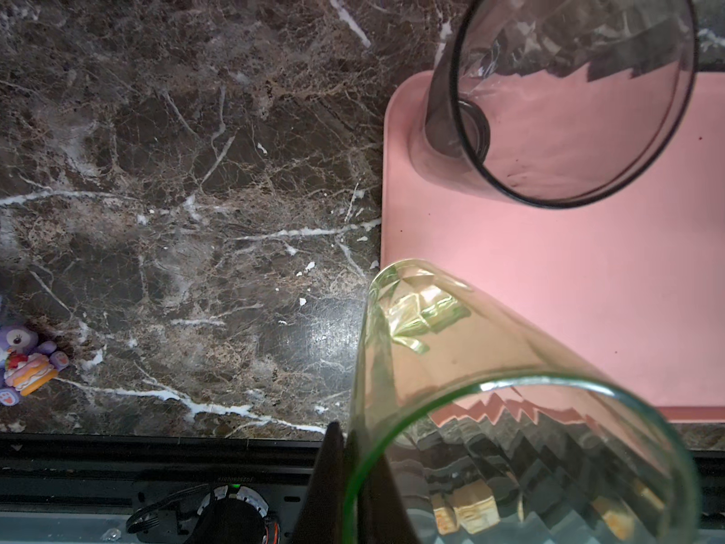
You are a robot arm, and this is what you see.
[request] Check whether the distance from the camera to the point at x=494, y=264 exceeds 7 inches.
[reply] yes
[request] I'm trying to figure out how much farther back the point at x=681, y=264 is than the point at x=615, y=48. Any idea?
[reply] 5.9 inches
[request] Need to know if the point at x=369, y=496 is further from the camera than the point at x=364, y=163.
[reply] no
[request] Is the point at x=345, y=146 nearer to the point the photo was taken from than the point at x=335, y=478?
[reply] no
